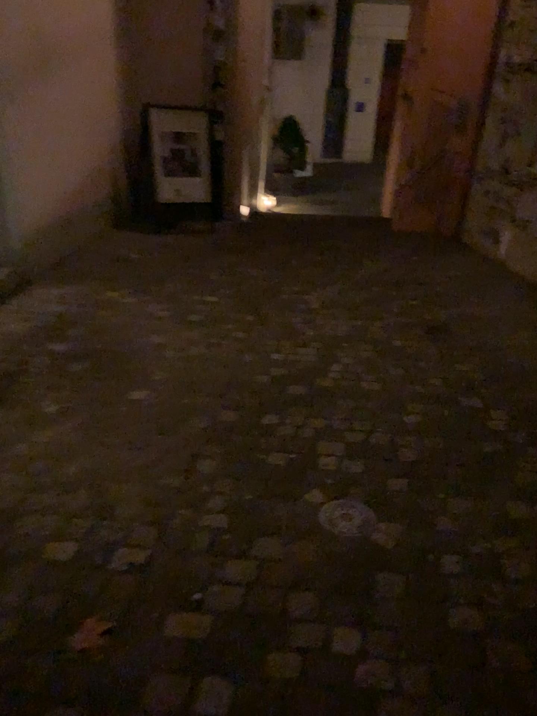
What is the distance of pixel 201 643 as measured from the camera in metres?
1.48

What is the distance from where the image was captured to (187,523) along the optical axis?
1.94 m

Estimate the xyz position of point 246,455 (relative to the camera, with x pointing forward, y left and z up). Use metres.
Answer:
(2.35, 0.08, -0.42)

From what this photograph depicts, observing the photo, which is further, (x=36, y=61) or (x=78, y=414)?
(x=36, y=61)

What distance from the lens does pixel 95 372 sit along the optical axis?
296 centimetres

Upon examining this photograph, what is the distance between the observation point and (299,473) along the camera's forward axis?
2250 mm

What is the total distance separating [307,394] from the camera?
9.47 feet

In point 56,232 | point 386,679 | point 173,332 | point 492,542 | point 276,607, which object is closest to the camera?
point 386,679

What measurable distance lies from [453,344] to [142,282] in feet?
7.04

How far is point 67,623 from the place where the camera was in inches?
60.2

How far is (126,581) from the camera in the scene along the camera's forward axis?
65.7 inches

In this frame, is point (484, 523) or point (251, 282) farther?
point (251, 282)

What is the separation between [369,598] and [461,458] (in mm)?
877

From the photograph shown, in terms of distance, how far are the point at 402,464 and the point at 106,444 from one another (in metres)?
1.17

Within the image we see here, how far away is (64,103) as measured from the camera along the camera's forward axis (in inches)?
164

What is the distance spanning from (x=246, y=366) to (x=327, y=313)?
999 mm

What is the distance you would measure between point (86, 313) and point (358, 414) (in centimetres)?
189

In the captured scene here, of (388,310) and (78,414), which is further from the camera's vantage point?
(388,310)

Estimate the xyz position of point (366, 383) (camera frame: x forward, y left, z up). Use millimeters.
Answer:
(3010, -501, -167)

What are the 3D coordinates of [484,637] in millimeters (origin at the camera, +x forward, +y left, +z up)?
(1541, -561, -745)

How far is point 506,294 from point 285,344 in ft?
5.92

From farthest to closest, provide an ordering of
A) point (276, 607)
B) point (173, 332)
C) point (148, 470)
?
point (173, 332) → point (148, 470) → point (276, 607)

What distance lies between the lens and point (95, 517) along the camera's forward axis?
1928mm
